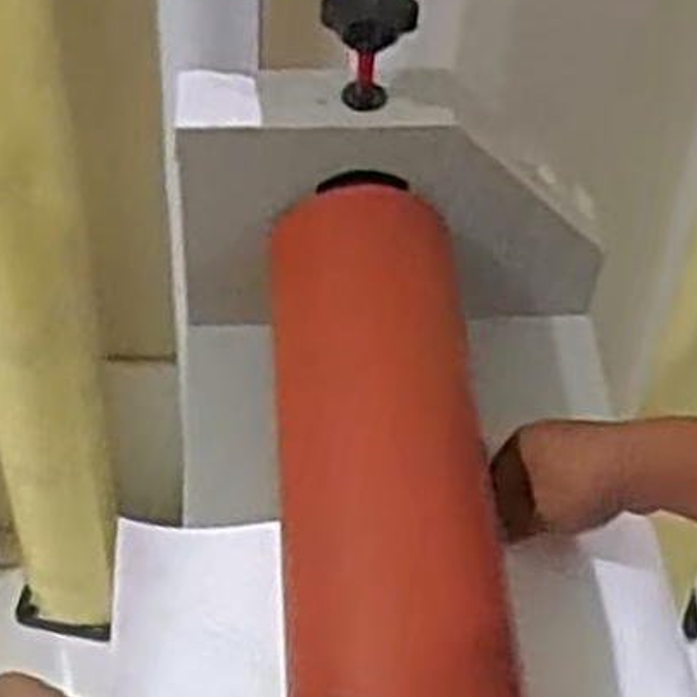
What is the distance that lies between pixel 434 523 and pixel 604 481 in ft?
0.349

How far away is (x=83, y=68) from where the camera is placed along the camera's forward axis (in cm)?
127.0

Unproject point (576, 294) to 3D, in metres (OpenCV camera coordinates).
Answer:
(0.164, -0.039, 0.980)

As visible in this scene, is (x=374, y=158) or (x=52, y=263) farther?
(x=52, y=263)

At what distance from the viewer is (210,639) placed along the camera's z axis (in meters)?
0.883

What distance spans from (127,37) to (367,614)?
611mm

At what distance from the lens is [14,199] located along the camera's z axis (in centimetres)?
117.1

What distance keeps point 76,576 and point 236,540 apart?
812mm

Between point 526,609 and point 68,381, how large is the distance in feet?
2.180

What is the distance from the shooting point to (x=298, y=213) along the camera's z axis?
0.912 m

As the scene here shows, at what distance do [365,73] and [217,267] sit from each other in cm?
19.1

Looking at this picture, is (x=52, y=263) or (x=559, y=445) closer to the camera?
(x=559, y=445)

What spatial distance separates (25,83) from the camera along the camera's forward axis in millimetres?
1105

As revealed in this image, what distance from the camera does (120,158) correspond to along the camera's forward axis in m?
1.323

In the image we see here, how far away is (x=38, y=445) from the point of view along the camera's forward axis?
139.2cm

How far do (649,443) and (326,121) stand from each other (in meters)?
0.295

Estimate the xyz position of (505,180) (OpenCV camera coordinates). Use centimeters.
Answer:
(10.9, -11.6, 93.8)

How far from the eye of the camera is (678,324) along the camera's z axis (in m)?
1.433

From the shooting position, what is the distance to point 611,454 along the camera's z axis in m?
0.807

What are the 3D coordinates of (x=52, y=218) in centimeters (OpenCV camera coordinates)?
(-26.0, -11.4, 118.6)
